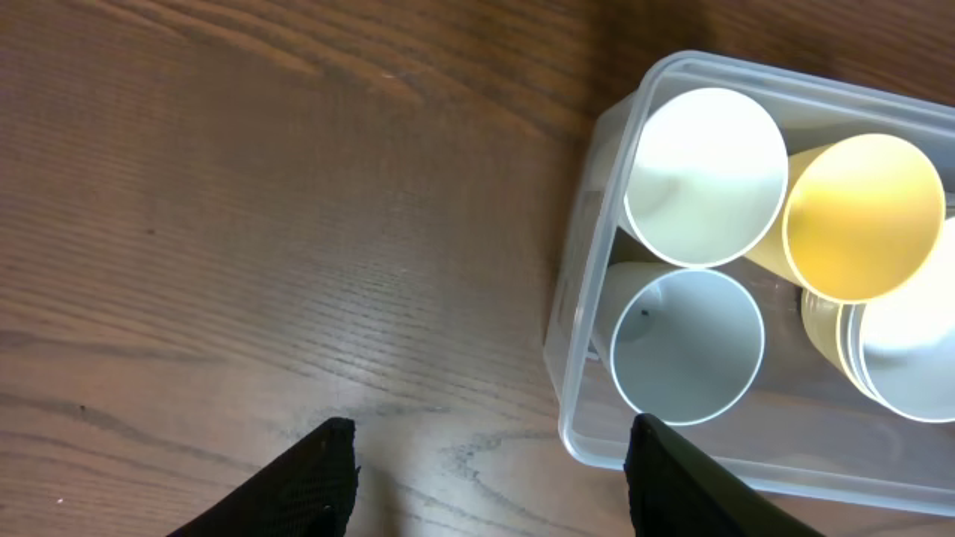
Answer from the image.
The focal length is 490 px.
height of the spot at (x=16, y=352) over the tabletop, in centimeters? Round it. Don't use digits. Zero centimetres.
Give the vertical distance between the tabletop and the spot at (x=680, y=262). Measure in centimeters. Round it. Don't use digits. Nine centimetres.
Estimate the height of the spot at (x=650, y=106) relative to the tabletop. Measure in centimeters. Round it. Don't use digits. Nine centimetres.
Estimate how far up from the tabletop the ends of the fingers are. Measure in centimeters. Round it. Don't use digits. Twenty-one centimetres.
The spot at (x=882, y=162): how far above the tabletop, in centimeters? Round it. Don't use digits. Eight centimetres.
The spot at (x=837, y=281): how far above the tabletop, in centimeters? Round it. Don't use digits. Eight centimetres.
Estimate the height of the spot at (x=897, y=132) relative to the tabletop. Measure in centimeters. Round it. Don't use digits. Nine centimetres.
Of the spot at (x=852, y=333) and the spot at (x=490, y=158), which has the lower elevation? The spot at (x=490, y=158).
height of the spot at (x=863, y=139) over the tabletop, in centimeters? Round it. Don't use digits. Nine centimetres.
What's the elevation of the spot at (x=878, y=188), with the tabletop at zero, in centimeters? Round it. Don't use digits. Seven centimetres.
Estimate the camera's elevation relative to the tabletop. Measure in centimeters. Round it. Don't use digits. Thirty centimetres.
